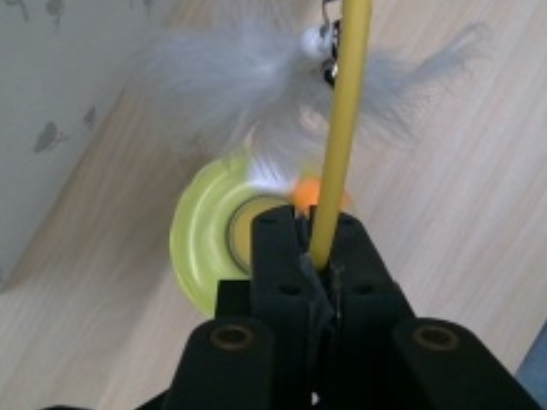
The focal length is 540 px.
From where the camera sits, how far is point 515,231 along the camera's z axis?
359mm

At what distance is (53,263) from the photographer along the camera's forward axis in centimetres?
35.7

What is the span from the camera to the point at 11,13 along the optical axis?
0.20 metres

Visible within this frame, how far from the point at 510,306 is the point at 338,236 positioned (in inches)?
11.16

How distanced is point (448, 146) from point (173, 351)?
22.5 cm

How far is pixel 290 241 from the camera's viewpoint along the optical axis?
0.12 meters

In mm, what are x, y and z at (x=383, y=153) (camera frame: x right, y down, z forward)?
(71, -33, 358)

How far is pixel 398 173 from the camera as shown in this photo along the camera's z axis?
35.8 centimetres

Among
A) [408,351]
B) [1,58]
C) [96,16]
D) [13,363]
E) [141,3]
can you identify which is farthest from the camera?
[13,363]

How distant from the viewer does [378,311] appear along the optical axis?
0.09 metres

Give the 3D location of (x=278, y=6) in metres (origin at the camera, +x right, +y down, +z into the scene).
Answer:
(0.003, -0.129, 0.359)

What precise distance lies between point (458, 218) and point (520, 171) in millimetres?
51

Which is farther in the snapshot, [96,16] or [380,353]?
[96,16]

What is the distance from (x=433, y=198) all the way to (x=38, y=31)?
252 millimetres

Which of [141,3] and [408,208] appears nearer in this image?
[141,3]

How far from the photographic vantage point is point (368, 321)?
8.5 cm

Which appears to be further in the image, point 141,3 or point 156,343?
point 156,343

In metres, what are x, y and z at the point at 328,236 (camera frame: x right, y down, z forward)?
(0.010, 0.006, 0.104)

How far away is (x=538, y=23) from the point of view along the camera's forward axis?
35.9cm

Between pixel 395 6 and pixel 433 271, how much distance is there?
174mm

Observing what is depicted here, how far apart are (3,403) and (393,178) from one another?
302 millimetres

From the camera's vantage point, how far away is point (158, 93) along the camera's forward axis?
0.36 m

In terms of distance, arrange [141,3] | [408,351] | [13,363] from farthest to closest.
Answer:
[13,363], [141,3], [408,351]
